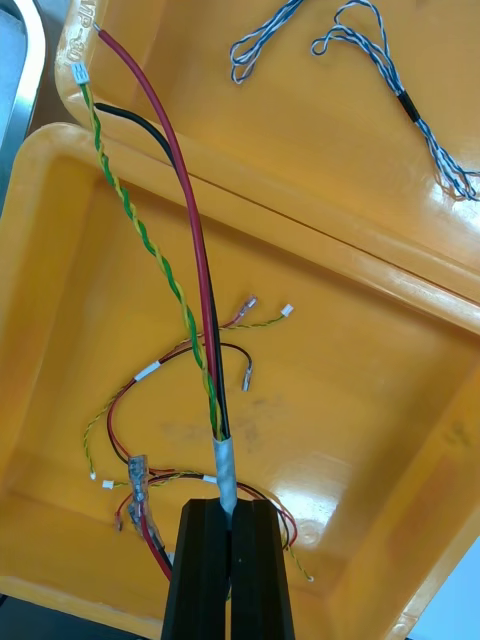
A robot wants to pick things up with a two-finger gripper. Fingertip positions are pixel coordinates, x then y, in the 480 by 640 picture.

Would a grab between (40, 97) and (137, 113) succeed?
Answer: No

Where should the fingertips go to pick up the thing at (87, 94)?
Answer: [[35, 84], [143, 92]]

